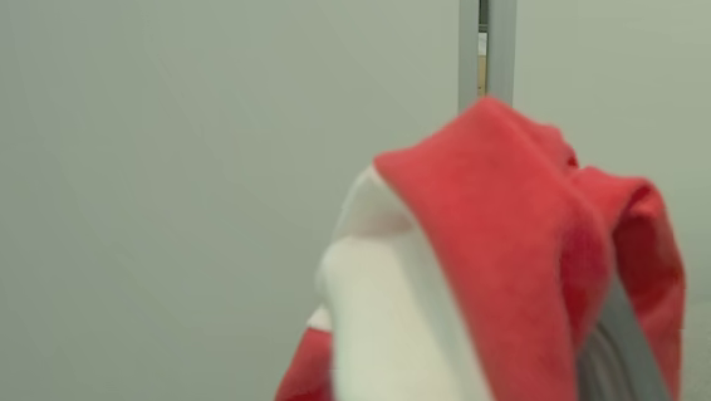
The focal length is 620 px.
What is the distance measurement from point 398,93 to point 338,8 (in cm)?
12.5

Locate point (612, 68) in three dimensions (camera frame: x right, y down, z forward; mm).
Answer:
(383, -200, 865)

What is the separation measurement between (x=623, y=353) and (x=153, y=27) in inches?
26.54

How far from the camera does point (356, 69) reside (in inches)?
29.41

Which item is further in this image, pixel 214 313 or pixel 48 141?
pixel 214 313

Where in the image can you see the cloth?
(488, 265)

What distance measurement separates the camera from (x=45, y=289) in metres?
0.701

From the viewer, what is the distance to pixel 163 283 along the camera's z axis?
2.417ft

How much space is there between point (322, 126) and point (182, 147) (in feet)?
0.490

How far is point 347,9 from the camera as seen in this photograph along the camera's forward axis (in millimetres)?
727

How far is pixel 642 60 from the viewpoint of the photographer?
88.2 centimetres

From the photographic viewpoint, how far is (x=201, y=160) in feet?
2.354

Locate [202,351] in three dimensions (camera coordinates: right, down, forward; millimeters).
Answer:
(-166, 169, 768)

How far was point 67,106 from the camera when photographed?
666 mm

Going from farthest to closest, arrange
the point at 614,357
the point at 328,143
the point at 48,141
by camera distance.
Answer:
the point at 328,143
the point at 48,141
the point at 614,357

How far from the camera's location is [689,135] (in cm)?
94.7

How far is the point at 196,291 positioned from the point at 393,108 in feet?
1.004

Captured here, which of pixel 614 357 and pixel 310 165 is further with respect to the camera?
pixel 310 165
